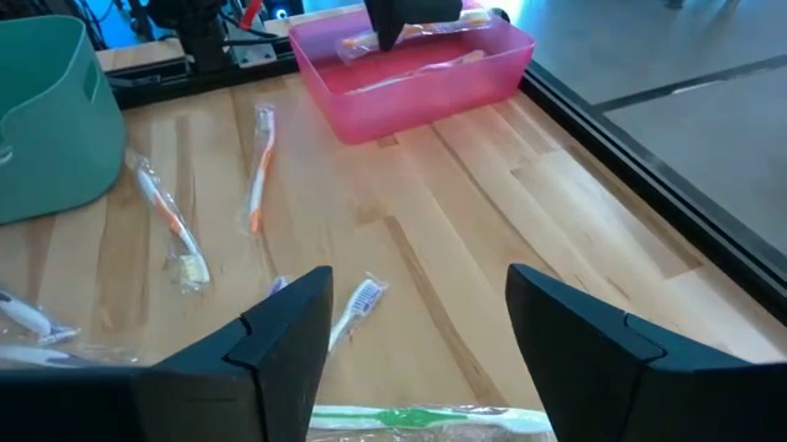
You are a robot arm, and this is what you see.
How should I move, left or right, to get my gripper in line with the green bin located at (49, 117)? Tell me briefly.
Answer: Left.
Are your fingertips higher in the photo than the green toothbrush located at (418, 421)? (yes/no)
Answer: Yes.
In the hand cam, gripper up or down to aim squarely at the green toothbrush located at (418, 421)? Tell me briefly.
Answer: The answer is down.
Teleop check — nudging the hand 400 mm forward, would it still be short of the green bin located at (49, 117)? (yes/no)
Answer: No.
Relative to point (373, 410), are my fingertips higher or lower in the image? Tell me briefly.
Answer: In the image, the fingertips appear higher than point (373, 410).
